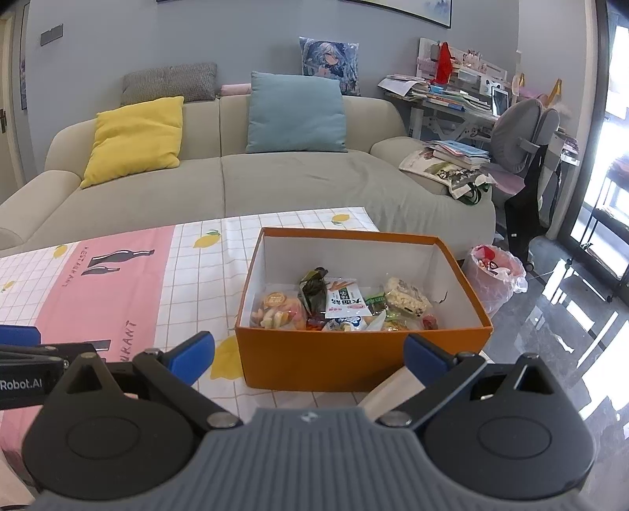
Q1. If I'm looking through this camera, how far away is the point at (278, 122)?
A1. That's 116.8 cm.

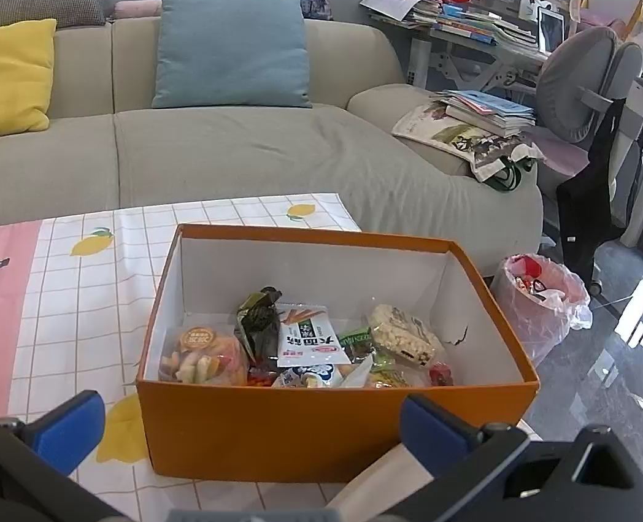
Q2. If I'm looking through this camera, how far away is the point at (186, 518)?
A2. That's 5.4 cm.

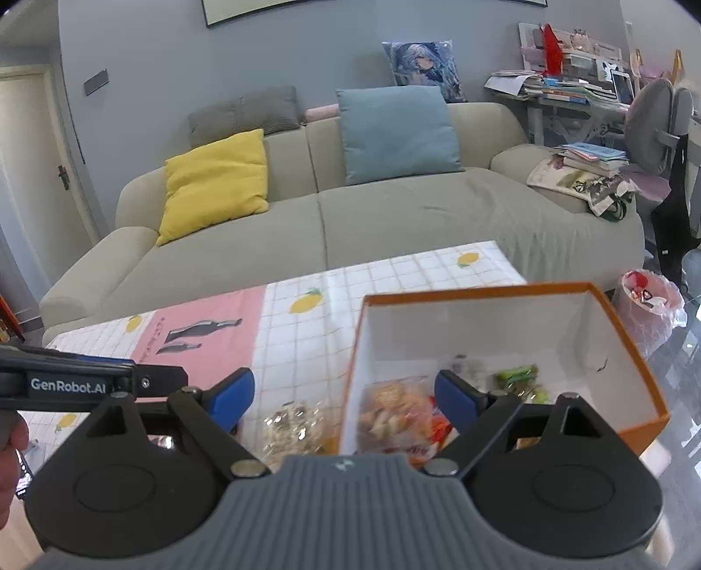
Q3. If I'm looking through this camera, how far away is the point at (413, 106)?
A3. That's 109.2 cm.

